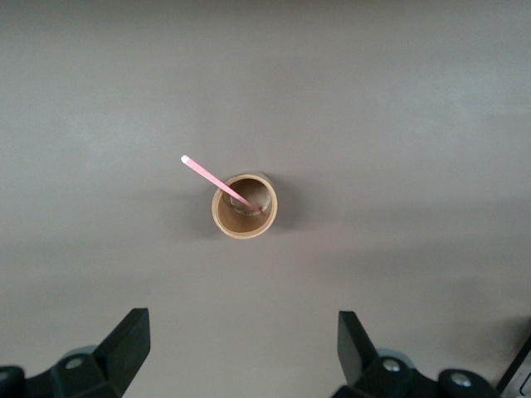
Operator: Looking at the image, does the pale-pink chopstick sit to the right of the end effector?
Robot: no
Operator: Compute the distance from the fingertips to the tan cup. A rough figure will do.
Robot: 0.30 m
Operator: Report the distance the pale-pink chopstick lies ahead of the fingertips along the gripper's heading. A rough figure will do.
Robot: 0.24 m
